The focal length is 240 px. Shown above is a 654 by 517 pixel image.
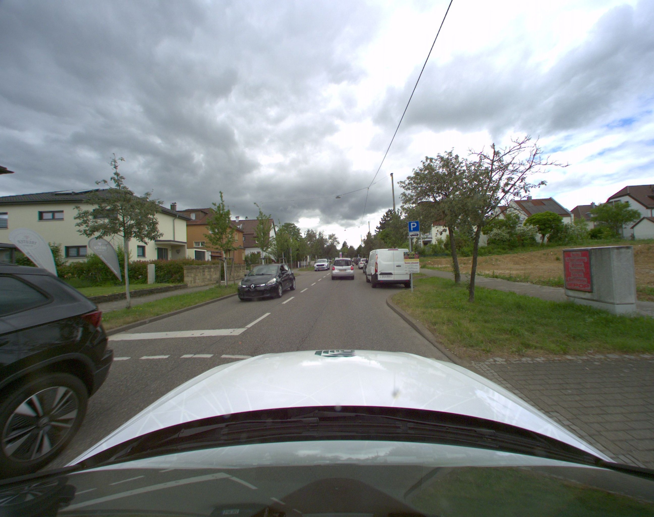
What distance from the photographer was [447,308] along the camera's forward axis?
649cm

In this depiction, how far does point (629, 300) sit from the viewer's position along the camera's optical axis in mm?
6283

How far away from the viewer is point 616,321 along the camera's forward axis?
4195 millimetres

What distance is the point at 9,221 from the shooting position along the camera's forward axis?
1944cm

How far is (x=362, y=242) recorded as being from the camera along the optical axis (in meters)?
53.1

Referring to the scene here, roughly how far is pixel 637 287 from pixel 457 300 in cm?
619

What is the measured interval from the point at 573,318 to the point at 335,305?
5603 millimetres

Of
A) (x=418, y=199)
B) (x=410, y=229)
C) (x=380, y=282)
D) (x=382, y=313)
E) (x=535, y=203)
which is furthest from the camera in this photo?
(x=535, y=203)

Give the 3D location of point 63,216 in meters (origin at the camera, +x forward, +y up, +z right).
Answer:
(19.45, 3.14, -21.29)

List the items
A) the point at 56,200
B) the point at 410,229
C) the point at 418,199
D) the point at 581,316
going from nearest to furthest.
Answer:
1. the point at 581,316
2. the point at 410,229
3. the point at 418,199
4. the point at 56,200

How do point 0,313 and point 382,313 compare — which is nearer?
point 0,313

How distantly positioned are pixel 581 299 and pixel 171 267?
1845cm

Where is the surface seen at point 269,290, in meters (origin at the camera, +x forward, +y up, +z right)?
(9.73, -1.32, -2.46)

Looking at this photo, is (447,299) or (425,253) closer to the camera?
(447,299)

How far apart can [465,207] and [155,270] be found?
57.0 ft

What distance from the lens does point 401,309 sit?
6.65 m

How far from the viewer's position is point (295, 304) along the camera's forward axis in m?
8.26

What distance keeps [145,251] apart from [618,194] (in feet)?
282

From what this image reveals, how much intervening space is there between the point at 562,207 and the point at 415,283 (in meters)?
62.4

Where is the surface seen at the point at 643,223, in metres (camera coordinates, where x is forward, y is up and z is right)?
(42.29, 5.80, 53.95)

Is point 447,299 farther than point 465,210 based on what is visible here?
Yes

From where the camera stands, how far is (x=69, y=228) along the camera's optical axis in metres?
19.5

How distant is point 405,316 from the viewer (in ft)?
19.7
